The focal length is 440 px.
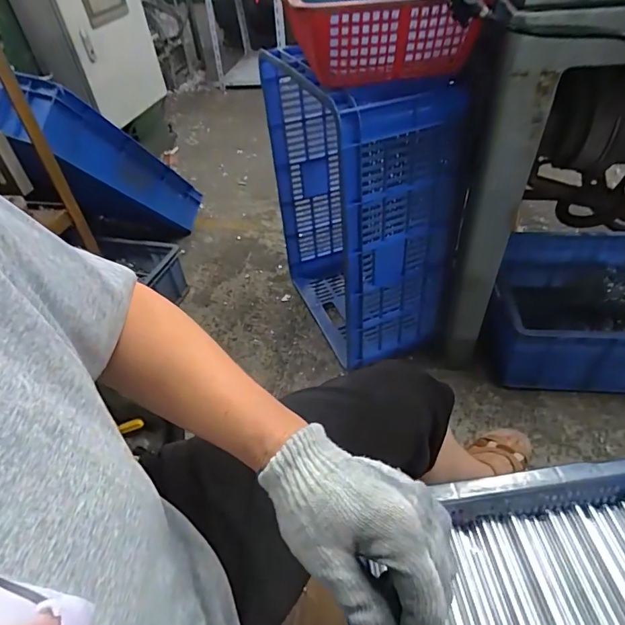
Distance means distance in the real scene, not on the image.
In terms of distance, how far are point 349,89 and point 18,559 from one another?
658mm

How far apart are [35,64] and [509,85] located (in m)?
1.423

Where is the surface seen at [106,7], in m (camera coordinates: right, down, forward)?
(-0.655, -0.972, 1.402)

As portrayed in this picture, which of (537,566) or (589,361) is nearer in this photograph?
(537,566)

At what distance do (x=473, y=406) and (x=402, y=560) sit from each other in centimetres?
78.6

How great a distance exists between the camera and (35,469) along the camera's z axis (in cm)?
18.5

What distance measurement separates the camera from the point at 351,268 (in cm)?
79.9

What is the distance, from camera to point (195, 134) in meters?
2.278

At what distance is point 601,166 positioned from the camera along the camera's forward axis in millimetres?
804

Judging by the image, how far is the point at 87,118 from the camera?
3.381 feet

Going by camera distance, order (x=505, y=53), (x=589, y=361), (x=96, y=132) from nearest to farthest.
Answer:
(x=505, y=53) < (x=589, y=361) < (x=96, y=132)

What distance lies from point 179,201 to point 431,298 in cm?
93.4

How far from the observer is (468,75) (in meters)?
0.663

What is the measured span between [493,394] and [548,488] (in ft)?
1.819

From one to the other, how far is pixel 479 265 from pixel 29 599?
0.847 metres

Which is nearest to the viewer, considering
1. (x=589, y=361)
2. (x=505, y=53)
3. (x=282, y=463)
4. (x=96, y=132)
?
(x=282, y=463)

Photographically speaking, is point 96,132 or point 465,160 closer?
point 465,160

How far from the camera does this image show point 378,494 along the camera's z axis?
0.248m

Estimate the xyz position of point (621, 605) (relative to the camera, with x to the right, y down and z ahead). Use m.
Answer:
(0.279, 0.263, 0.397)

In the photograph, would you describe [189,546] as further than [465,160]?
No

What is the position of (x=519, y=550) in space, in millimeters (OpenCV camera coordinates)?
(204, 236, 436)

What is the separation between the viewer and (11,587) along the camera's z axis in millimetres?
158

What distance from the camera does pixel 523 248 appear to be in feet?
3.797
